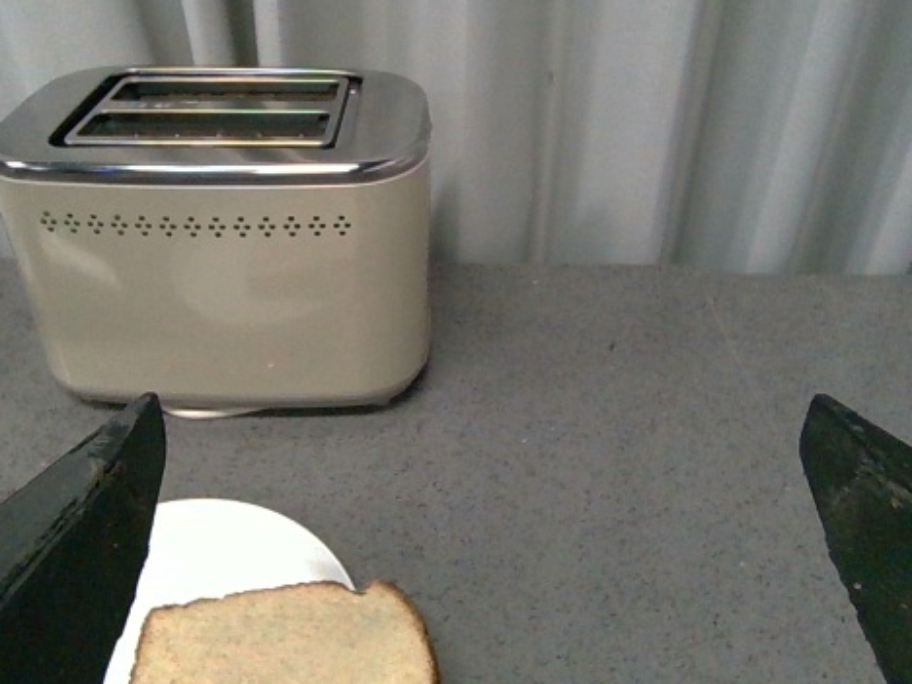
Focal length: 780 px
From the wrist camera, does the toaster @ 219,227 show up left or right of the gripper?

left

Should the TCP slide left or right to align with the round white plate @ 215,548?

left

What is the projected distance from the fingertips to the round white plate @ 215,548 along the approach direction?

19.5 cm

Measured only along the gripper's pointing direction, how far away from the fingertips is the toaster @ 219,227?

28.6 cm

Relative to the claw's center line in the wrist camera, how far up or down is the round white plate @ 215,548?

27.5 cm down

